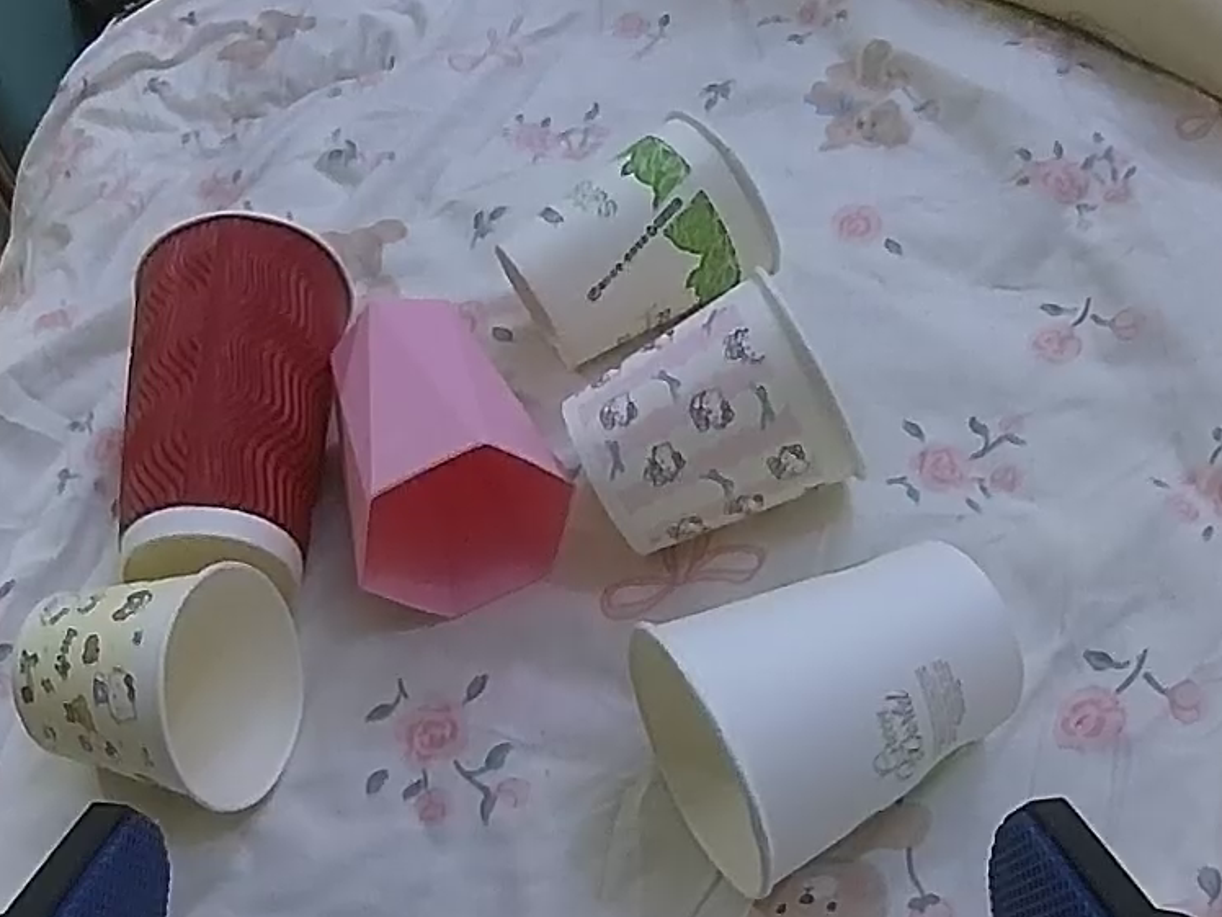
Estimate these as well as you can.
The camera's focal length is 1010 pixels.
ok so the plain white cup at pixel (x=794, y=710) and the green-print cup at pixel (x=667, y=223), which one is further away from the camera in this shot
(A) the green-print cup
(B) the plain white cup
A
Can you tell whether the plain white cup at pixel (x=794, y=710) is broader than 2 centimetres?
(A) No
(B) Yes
B
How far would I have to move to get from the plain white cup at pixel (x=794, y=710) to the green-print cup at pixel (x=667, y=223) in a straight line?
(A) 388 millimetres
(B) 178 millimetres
B
